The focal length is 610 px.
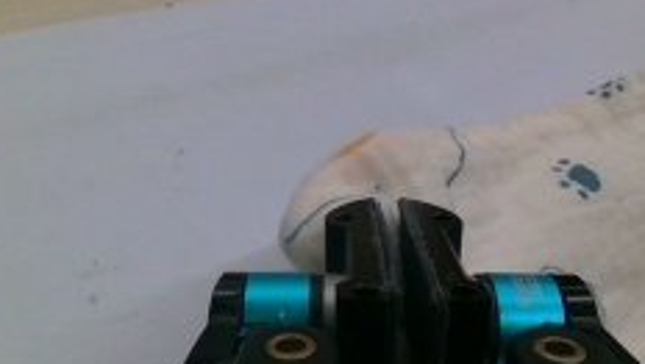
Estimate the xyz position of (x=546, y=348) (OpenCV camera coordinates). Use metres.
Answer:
(0.027, 0.020, 0.071)

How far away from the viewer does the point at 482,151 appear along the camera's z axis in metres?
0.179

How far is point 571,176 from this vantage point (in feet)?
0.590

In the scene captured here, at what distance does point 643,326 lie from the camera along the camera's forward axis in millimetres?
168

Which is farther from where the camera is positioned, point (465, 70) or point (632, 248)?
point (465, 70)

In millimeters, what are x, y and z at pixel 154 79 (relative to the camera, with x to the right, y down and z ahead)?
(-64, -39, 234)

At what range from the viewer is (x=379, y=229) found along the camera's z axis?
96mm

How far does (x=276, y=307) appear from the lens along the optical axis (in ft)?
0.269

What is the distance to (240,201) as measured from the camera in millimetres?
193

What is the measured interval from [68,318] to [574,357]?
0.425 ft

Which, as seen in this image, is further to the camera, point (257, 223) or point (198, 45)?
point (198, 45)

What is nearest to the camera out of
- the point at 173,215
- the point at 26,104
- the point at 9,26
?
the point at 173,215

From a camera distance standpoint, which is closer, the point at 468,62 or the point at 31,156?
the point at 31,156

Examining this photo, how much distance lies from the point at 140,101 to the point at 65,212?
5.8 centimetres

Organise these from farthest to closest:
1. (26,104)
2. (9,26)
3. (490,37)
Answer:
(490,37) → (9,26) → (26,104)

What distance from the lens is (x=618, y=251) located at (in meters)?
0.174

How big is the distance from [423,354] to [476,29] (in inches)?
9.51

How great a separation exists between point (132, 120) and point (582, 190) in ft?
0.493

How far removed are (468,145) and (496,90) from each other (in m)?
0.090

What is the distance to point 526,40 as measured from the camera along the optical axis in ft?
0.963

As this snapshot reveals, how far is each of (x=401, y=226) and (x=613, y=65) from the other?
23.3 centimetres

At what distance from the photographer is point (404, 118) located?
0.236 meters

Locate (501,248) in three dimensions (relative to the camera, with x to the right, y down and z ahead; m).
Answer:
(0.048, 0.018, 0.161)
